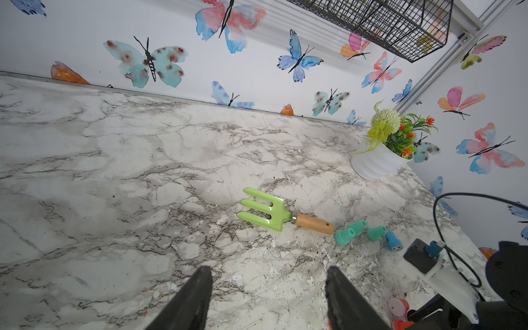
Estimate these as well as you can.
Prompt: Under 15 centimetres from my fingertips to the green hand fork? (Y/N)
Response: N.

